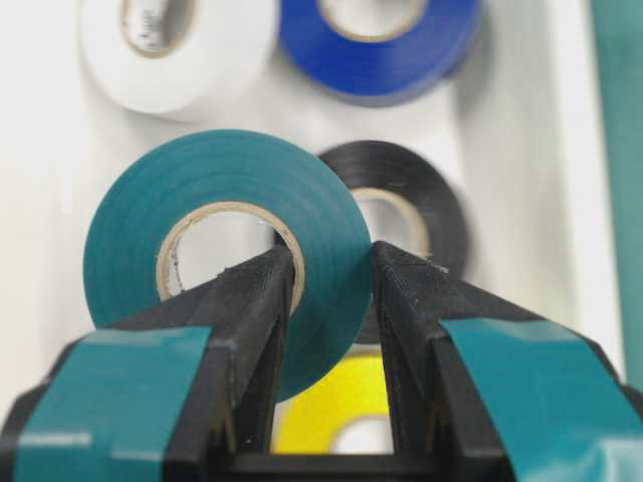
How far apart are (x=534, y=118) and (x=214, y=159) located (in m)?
0.12

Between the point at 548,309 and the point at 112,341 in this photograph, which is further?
the point at 548,309

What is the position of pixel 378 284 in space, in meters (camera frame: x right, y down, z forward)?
(0.015, 0.010, 0.137)

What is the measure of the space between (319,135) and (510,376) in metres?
0.17

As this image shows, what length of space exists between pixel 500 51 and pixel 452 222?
0.07 m

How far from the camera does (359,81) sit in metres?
0.22

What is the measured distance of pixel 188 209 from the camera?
14.1 cm

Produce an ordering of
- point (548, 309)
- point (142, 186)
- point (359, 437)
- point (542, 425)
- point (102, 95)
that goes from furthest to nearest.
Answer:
point (102, 95), point (359, 437), point (548, 309), point (142, 186), point (542, 425)

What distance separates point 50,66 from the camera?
0.26m

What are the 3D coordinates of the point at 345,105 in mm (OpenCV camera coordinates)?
(13, -49, 236)

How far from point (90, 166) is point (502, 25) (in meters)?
0.16

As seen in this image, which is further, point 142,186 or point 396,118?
point 396,118

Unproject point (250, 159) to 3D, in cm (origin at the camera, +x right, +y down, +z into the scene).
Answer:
(-1.3, -1.7, 14.0)

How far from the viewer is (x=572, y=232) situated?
18.4 cm

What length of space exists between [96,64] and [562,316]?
183 millimetres

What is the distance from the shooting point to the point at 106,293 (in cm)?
14.2

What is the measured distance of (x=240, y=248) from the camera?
0.24 metres

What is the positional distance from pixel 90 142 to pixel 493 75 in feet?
0.51

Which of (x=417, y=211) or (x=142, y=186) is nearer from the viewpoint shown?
(x=142, y=186)

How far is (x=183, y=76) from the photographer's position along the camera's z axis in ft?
0.72

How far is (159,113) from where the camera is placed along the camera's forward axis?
0.23 meters

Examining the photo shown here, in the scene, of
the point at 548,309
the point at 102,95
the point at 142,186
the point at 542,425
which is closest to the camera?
the point at 542,425

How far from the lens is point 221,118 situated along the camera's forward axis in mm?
246
